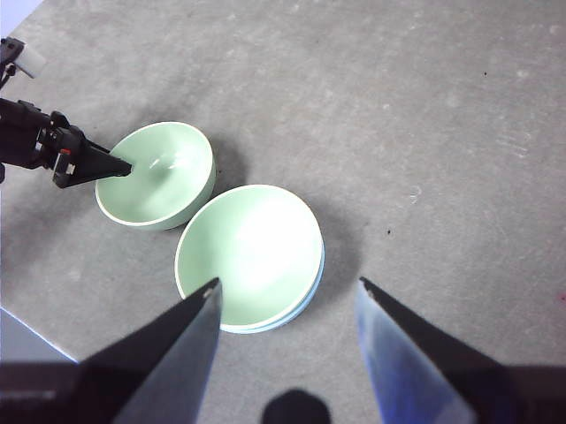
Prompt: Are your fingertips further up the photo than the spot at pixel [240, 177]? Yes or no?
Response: no

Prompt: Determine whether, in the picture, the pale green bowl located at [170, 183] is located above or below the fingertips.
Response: above

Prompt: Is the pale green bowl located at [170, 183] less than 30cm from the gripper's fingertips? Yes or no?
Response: no

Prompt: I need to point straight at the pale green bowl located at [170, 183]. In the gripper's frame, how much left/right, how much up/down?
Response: 14.6cm to the left and 7.4cm down

